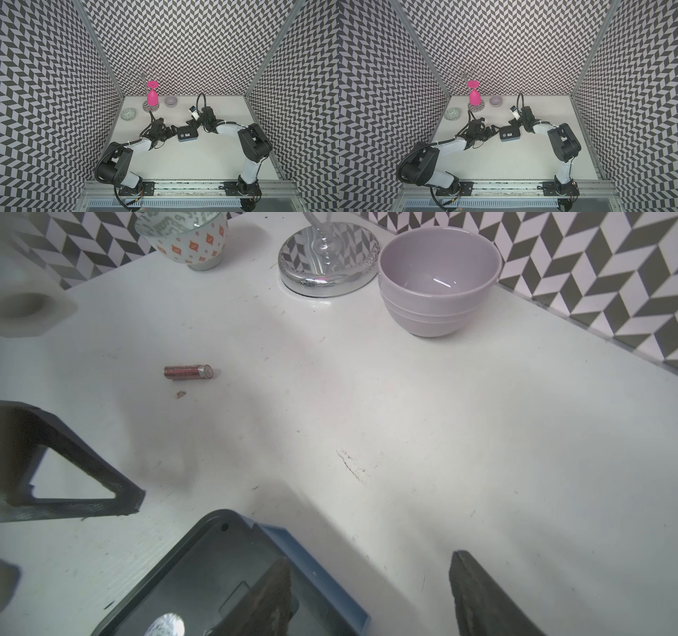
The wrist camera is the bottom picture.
[INFO] side shift to align with the battery at column 187, row 372: Left 7 inches.
[INFO] forward distance from the gripper tips along the gripper's pointing direction to the battery at column 187, row 372: 8 inches.
